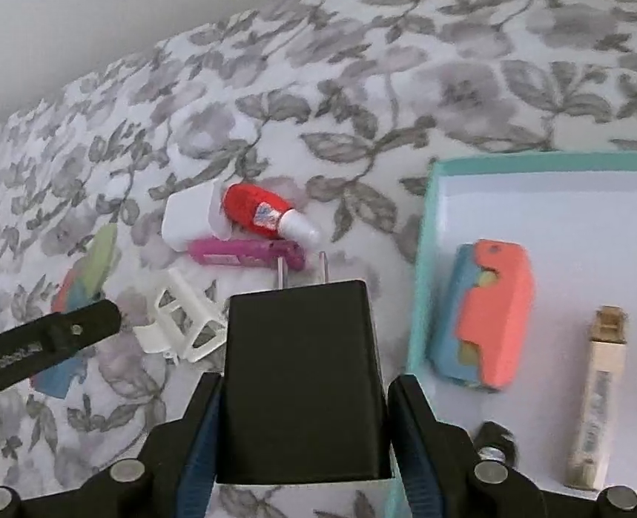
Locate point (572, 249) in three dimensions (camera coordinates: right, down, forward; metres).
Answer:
(0.134, -0.005, 0.214)

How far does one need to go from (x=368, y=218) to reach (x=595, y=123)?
16.3 cm

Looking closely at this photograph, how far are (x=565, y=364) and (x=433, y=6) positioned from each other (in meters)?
0.315

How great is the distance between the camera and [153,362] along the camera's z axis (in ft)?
0.942

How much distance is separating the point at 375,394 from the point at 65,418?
29.3 centimetres

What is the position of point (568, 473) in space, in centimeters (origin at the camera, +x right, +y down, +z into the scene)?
(10.3, 8.7, 15.3)

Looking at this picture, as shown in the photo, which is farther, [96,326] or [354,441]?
[96,326]

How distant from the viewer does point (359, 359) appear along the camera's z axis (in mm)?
108

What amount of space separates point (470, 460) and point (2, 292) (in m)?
0.488

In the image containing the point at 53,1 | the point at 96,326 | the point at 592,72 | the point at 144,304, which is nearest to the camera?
the point at 96,326

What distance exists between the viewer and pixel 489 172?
234 mm

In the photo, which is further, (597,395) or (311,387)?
(597,395)

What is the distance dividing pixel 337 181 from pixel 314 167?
25mm

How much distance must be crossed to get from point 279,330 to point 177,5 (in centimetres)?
54.2

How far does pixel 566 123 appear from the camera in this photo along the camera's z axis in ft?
0.826

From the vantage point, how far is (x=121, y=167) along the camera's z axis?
0.409 metres

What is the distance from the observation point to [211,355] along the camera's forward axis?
0.892 ft

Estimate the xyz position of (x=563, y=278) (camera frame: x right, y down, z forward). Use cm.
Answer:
(12.5, 1.0, 21.0)

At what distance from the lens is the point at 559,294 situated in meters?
0.207

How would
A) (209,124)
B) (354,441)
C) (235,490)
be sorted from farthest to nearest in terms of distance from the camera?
(209,124) → (235,490) → (354,441)

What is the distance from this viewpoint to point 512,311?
194 millimetres

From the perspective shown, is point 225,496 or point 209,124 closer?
point 225,496

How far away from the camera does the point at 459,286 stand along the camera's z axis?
0.691 feet
